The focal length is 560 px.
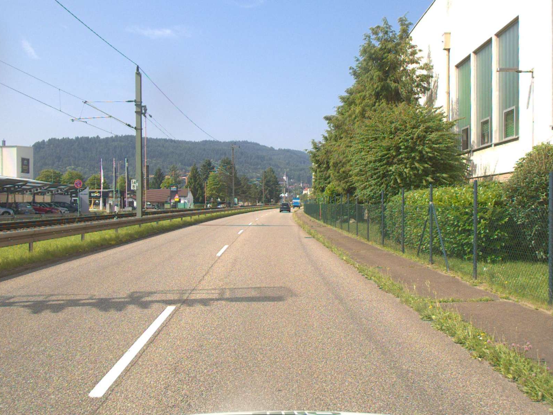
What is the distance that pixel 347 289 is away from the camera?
10.1 meters

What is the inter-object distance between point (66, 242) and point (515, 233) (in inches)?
497

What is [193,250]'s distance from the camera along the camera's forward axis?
57.3 feet

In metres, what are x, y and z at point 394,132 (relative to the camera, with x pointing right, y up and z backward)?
(4.26, 2.60, -20.29)

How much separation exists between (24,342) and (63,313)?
1.51 meters

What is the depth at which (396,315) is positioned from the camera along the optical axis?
7.89 m

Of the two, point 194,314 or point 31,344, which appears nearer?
point 31,344

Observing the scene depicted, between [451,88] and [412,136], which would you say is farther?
[451,88]

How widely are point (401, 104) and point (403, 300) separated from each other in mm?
16549

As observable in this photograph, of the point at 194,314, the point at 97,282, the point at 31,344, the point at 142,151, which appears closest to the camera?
the point at 31,344

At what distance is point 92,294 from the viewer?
30.0 ft

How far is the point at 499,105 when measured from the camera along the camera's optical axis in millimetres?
21103

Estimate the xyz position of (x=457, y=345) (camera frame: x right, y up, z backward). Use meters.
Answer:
(1.99, -1.44, -6.16)

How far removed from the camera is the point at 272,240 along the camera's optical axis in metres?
23.0

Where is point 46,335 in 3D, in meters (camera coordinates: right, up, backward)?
(-2.64, -1.40, -6.35)

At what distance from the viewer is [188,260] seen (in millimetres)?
14635

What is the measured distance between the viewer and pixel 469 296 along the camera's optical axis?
352 inches

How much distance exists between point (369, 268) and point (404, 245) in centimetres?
594

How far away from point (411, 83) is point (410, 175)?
10475 millimetres

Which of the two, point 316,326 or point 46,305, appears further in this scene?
point 46,305

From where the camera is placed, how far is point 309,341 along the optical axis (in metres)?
6.30

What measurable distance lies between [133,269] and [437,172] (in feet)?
39.2

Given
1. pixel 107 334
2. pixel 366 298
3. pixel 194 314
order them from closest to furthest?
1. pixel 107 334
2. pixel 194 314
3. pixel 366 298
